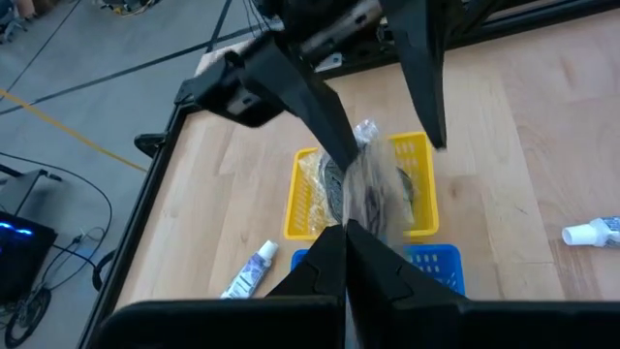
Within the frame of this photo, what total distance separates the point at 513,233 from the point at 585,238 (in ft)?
0.171

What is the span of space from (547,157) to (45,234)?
2766 mm

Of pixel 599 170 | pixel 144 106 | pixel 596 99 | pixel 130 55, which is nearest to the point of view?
pixel 599 170

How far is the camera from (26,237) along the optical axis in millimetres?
2026

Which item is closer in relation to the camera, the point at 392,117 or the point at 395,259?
the point at 395,259

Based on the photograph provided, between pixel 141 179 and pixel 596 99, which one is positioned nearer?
pixel 596 99

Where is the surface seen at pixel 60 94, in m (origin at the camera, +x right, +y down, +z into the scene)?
(-2.817, -0.929, 3.467)

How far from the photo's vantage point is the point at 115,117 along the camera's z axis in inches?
104.37

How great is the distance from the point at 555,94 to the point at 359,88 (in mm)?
239

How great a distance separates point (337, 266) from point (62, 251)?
2.572 m

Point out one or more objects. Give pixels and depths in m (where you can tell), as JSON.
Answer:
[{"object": "blue tray", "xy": [436, 260], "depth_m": 0.276}, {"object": "dark mesh puff", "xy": [373, 194]}, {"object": "yellow tray", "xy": [310, 194], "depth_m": 0.376}]

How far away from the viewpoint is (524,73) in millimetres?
376

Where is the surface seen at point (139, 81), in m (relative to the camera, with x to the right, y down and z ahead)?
(-1.557, -0.864, 2.809)

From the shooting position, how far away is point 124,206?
1974 mm

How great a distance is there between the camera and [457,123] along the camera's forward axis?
14.89 inches

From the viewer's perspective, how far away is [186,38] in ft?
9.498

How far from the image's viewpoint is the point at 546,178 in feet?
1.011

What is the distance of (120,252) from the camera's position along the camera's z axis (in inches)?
18.74
